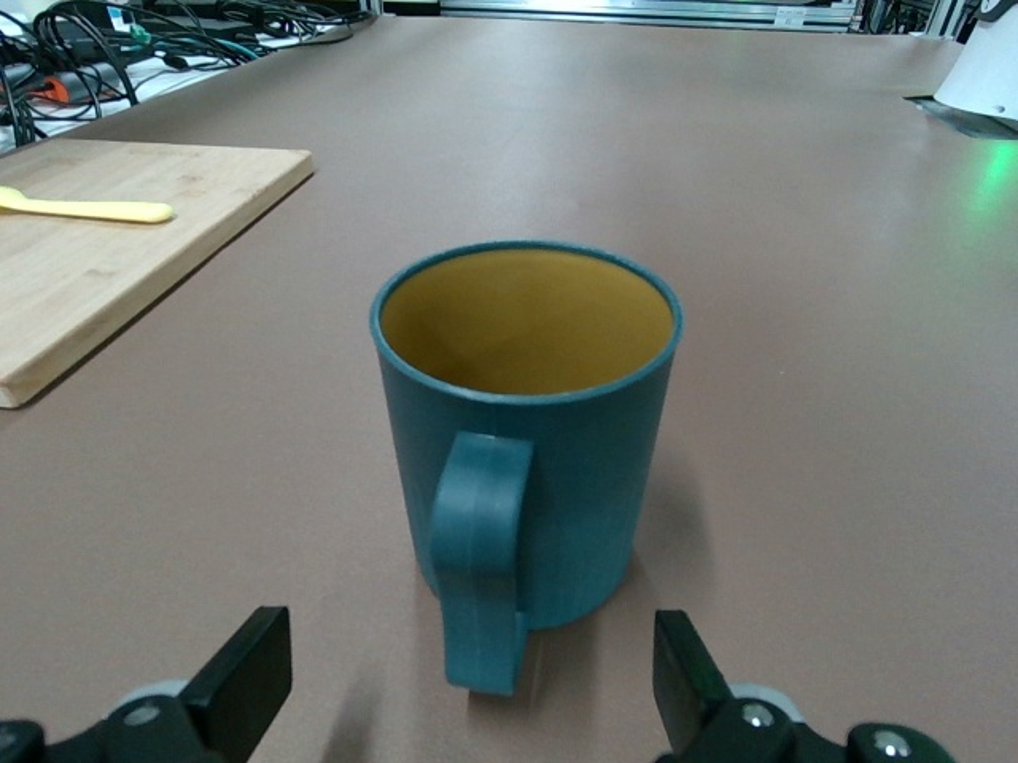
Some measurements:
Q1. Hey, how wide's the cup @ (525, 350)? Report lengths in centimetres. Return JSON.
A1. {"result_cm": 6.9}

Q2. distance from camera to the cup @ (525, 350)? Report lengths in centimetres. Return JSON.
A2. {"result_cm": 21.1}

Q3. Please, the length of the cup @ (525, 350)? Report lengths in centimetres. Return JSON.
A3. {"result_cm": 11.6}

